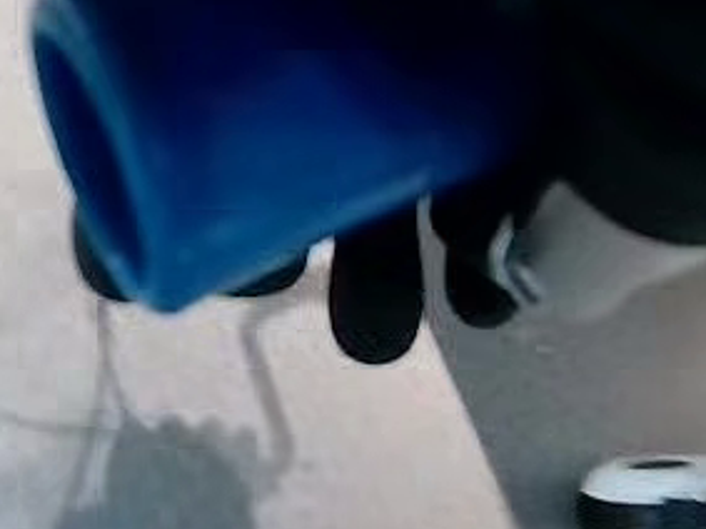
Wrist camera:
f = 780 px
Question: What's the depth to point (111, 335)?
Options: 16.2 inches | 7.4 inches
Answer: 16.2 inches

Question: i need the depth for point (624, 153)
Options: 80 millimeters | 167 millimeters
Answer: 80 millimeters

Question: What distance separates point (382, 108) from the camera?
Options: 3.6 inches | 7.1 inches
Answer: 3.6 inches

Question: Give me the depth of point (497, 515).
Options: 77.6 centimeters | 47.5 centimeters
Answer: 47.5 centimeters

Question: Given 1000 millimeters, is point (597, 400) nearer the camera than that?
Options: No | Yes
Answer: Yes

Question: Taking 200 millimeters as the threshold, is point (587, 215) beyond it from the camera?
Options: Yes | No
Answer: No

